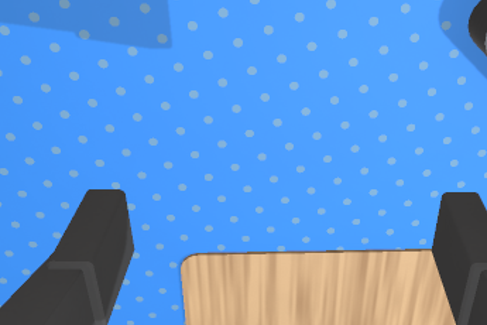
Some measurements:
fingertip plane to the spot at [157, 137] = 8.6 centimetres
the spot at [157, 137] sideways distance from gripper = Left 4.9 centimetres
